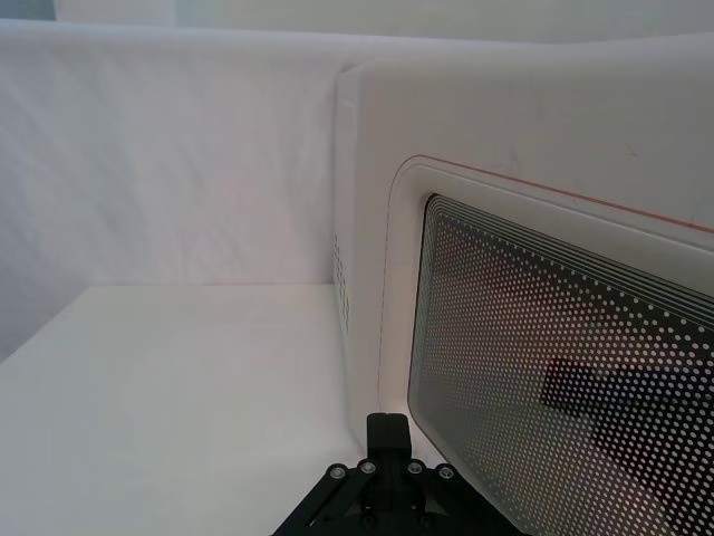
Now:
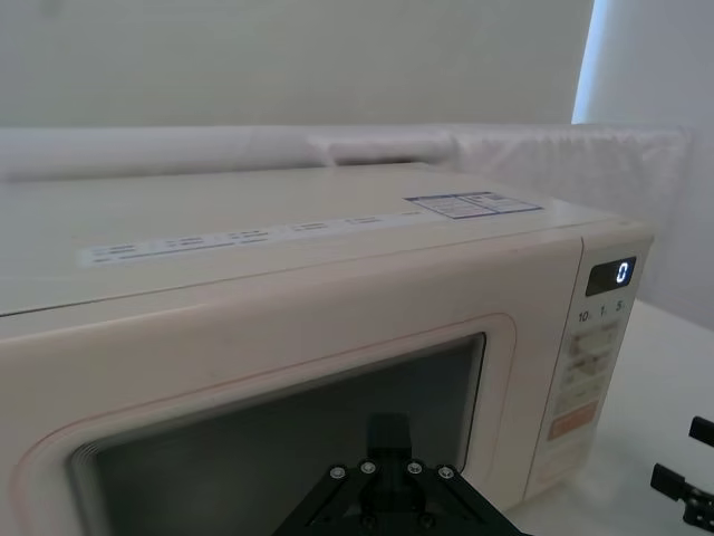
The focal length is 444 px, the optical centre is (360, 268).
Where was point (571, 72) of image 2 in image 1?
out of view
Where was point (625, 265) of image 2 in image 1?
out of view
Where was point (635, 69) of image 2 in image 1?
out of view
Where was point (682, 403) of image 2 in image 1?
out of view
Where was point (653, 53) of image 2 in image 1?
out of view
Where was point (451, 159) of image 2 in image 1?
out of view
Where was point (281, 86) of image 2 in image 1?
[545, 19]
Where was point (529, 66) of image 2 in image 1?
out of view
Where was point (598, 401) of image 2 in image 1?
out of view
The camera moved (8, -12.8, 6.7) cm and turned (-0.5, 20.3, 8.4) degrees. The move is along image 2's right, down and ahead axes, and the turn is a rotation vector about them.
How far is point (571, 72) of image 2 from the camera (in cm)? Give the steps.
In image 1: out of view, so can't triangulate
Depth ≈ 83.7 cm
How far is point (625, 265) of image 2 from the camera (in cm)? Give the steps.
In image 1: out of view, so can't triangulate
Depth ≈ 32.0 cm
